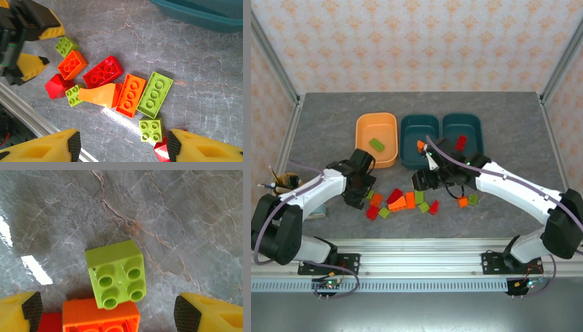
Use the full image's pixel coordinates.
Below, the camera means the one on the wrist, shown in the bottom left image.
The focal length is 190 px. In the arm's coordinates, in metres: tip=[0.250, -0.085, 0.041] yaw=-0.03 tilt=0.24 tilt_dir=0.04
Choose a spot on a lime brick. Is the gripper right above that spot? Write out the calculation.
Lime brick: at (117, 274)
Going straight down, the gripper lands at: (103, 287)
Offset right in the image ≈ 0.009 m
Offset up in the image ≈ 0.004 m
Image right, in the arm's axes = (cos(yaw), sin(yaw)) = (cos(-0.03), sin(-0.03)) = (1.000, -0.030)
Image up, in the arm's axes = (-sin(yaw), cos(yaw)) = (0.030, 1.000)
Move = offset right × image right + offset up × image up = 0.009 × (1.000, -0.030) + 0.004 × (0.030, 1.000) = (0.009, 0.004) m
New position = tip + move = (0.250, -0.085) + (0.009, 0.004) = (0.259, -0.081) m
Length of the move = √(0.009² + 0.004²) = 0.010 m
Lined up (within 0.02 m)? 0.010 < 0.02, so yes
